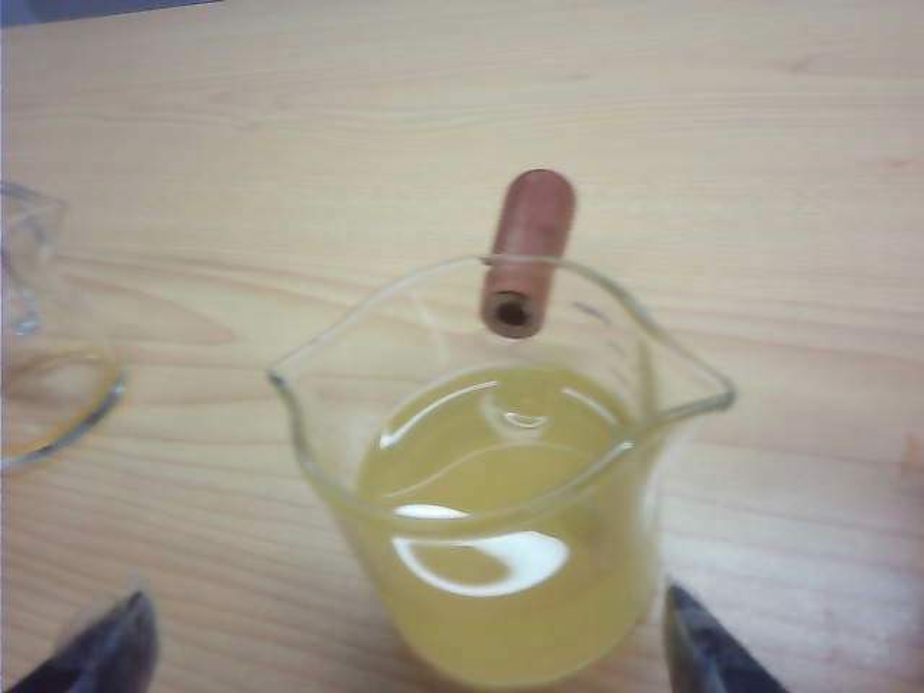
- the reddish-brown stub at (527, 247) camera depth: 143 mm
